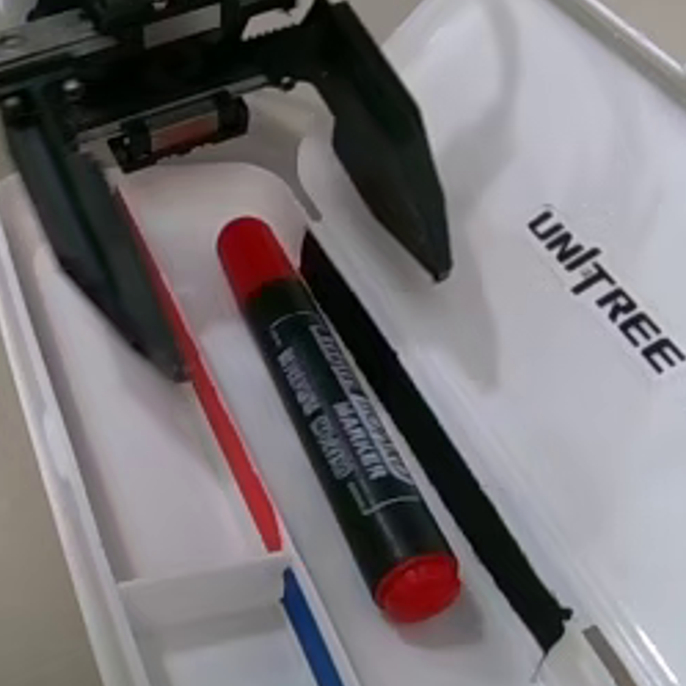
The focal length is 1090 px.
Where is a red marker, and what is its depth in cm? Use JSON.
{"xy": [406, 557], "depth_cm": 21.8}
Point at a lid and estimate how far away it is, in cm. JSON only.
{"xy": [643, 238], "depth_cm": 24.2}
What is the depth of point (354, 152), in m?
0.278
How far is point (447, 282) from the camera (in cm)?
27.7
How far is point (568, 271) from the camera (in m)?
0.253
